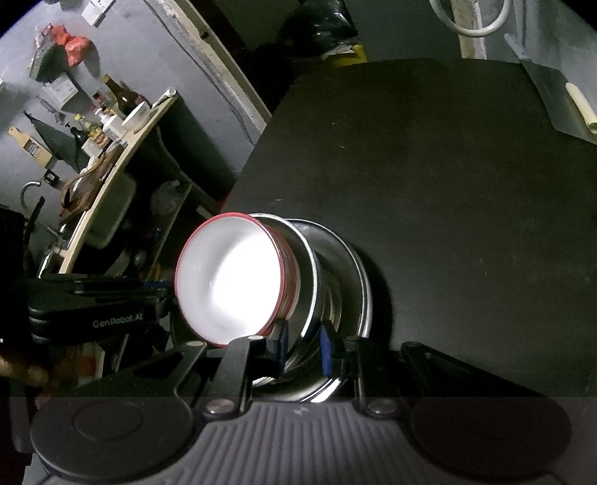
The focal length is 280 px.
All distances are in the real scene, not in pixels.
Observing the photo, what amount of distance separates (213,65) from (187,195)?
659mm

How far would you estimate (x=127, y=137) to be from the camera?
0.82 m

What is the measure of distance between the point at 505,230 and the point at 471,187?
5.4 cm

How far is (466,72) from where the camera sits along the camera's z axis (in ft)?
0.91

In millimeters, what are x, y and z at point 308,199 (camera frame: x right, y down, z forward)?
(5, -65, 287)

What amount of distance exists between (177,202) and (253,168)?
2.949ft

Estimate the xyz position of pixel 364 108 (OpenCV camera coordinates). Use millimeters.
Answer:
(81, -201, 321)

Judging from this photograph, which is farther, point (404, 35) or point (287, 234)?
point (404, 35)

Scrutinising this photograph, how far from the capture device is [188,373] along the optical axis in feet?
0.23

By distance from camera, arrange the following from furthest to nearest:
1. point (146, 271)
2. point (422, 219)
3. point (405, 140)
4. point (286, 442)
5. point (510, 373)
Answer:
1. point (146, 271)
2. point (405, 140)
3. point (422, 219)
4. point (510, 373)
5. point (286, 442)

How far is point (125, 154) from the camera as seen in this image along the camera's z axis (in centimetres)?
71.8

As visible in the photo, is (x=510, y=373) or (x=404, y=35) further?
(x=404, y=35)

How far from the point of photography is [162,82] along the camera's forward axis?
754 mm

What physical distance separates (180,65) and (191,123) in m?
0.29

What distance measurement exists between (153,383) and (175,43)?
0.97 m

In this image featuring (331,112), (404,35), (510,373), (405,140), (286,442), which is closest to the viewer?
(286,442)

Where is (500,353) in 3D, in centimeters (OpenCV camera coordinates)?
(14.0, 6.6, 15.1)

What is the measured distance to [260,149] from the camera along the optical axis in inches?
14.53

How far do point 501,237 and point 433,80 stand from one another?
258 millimetres

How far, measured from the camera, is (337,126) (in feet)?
1.06

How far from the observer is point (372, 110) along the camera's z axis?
0.31 meters

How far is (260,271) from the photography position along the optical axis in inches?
6.57

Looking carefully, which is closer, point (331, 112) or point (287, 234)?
point (287, 234)
